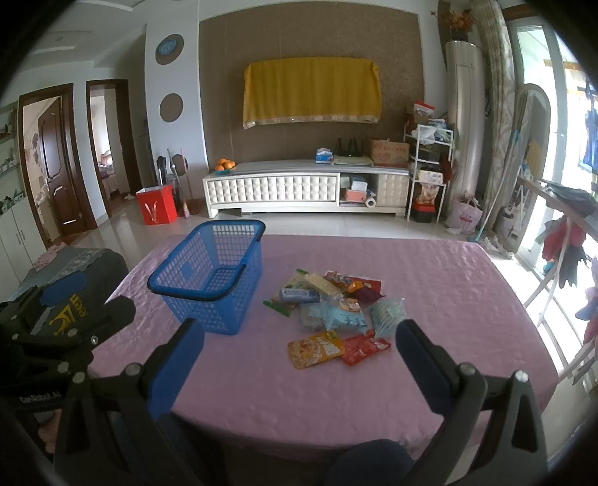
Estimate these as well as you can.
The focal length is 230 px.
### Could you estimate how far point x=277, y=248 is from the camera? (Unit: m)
0.633 m

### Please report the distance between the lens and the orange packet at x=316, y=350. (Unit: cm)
35.7 cm

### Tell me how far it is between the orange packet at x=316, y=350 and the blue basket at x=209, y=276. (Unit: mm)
320 mm

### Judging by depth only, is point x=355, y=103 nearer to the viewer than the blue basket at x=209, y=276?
No

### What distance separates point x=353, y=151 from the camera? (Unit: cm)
175.9 cm

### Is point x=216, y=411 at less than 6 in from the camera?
No

